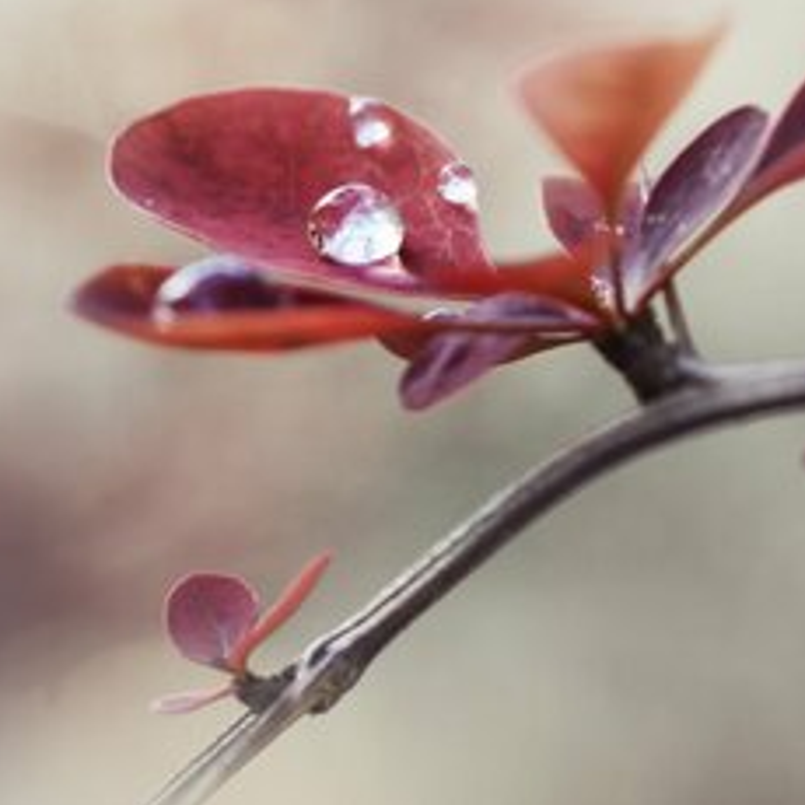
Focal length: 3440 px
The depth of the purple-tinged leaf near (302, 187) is 0.15 m.
